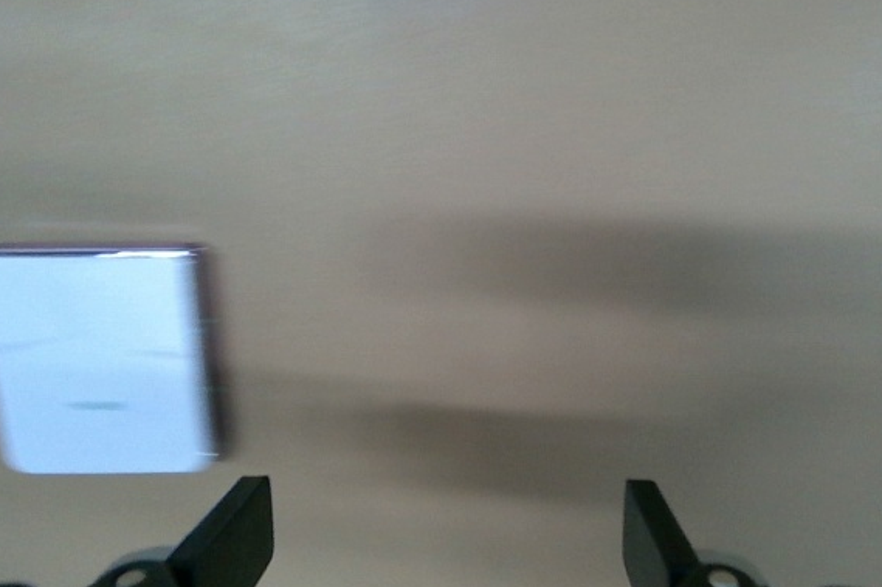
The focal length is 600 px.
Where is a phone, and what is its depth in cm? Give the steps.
Location: (106, 366)
Endpoints: (108, 247), (108, 473)
Span in the image = 473 - 247 = 226 px
Physical span ≈ 8.4 cm
Depth = focal length * physical span / span in the image = 600 * 8.4 / 226 = 22.3 cm
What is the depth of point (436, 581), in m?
0.248
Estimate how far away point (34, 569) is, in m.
0.251
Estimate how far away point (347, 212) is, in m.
0.216
